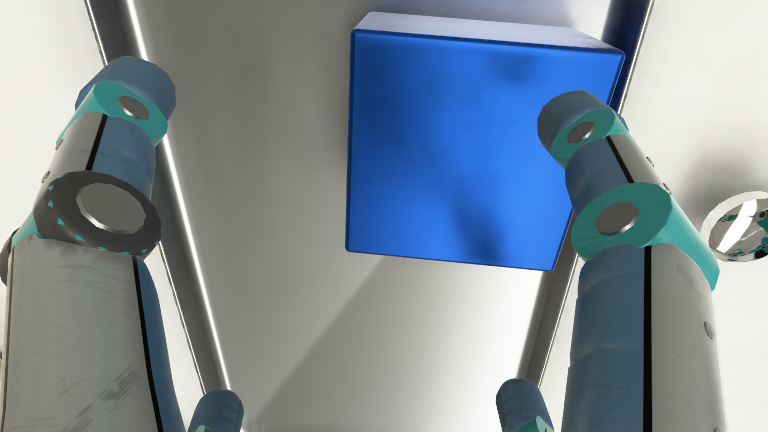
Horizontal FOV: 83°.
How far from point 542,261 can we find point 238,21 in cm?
15.2

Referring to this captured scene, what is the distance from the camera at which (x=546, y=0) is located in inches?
6.44

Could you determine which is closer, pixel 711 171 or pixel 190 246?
pixel 711 171

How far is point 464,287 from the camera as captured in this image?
0.235 meters

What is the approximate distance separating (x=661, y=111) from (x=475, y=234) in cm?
10.1

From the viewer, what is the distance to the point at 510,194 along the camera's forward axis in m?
0.149

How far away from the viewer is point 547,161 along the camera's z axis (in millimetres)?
142

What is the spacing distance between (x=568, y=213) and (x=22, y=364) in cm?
14.7

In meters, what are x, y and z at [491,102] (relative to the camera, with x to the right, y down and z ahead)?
(0.033, -0.035, 0.134)

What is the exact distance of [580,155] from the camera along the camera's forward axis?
3.16 inches

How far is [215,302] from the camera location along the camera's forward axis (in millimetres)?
255

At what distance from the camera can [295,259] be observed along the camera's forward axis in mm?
234

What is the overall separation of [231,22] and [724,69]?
19.8 centimetres

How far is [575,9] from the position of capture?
0.539 ft

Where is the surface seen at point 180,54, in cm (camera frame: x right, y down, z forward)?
(-8.6, -6.8, 18.4)

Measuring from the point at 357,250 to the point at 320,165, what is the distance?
0.188 ft

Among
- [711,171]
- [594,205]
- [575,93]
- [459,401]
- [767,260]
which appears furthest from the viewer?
[459,401]

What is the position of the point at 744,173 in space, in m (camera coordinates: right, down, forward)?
(0.161, -0.019, 0.195)

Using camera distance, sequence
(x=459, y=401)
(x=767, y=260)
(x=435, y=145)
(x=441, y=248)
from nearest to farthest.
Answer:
(x=435, y=145), (x=441, y=248), (x=767, y=260), (x=459, y=401)

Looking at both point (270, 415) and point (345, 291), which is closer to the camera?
point (345, 291)

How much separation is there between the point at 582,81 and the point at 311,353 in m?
0.216

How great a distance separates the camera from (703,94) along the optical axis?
0.587ft

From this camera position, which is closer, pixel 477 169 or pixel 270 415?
pixel 477 169
